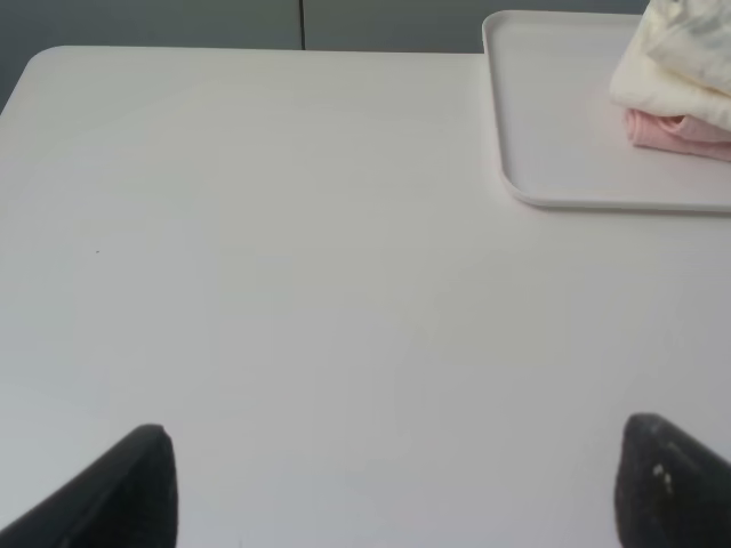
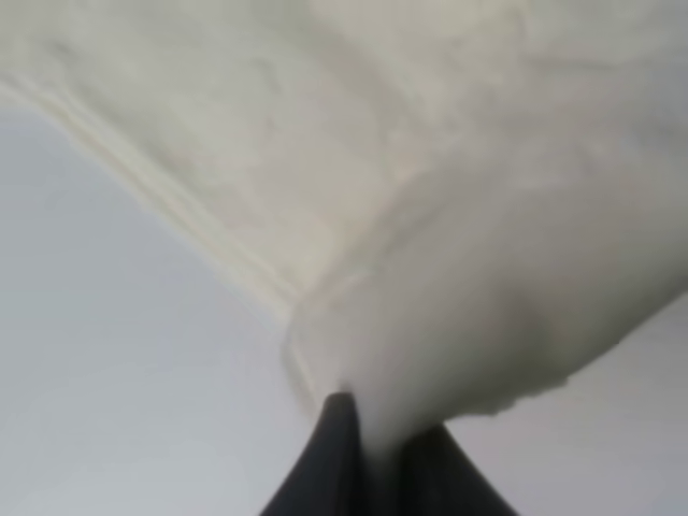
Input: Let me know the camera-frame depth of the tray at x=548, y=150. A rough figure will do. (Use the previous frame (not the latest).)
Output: 574 mm.
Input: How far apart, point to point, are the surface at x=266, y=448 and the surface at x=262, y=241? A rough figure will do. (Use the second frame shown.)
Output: 68 mm.
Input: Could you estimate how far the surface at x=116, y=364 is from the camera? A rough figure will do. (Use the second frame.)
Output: 215 mm.
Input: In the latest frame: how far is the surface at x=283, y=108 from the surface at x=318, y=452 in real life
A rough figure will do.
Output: 131 mm.
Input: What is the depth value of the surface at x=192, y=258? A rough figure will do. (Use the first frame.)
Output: 484 mm.
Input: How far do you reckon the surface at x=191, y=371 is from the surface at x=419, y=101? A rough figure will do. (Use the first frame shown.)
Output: 325 mm.
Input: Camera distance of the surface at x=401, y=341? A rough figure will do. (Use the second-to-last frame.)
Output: 445 mm.
